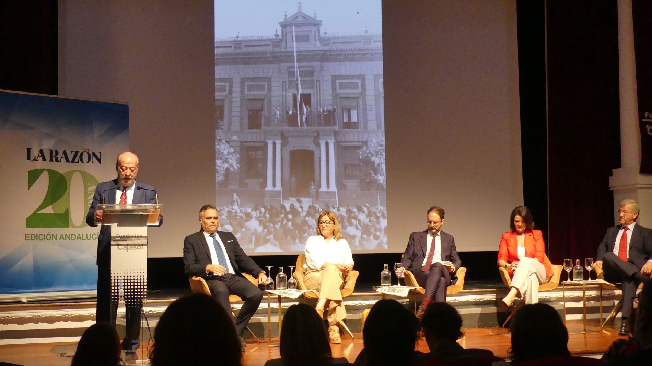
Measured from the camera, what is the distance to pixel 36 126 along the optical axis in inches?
199

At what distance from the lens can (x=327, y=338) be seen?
69.0 inches

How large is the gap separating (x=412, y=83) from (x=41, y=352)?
4617 mm

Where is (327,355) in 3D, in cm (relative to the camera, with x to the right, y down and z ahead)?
(0, 52, 171)

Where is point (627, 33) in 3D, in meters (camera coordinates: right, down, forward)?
(3.40, -1.70, 6.45)

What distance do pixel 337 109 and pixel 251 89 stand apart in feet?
3.23

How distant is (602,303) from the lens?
228 inches

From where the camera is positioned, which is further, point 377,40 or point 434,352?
point 377,40

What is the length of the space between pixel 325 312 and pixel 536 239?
7.10 feet

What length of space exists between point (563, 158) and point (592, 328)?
82.7 inches

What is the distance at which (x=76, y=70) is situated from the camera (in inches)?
239

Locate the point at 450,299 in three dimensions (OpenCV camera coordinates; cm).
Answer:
(122, 114, 557)

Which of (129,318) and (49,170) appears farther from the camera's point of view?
(49,170)

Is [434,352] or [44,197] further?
[44,197]

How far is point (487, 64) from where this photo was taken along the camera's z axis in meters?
6.76

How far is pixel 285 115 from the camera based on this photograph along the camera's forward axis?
251 inches

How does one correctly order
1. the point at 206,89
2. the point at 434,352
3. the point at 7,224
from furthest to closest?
the point at 206,89 → the point at 7,224 → the point at 434,352

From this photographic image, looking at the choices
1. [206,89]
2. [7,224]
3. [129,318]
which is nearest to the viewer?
[129,318]

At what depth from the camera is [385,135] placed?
6559 mm

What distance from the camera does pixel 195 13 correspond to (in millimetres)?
6363

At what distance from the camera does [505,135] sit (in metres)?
6.76

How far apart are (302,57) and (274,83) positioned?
1.42 ft

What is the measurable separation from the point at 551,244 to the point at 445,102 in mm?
2075
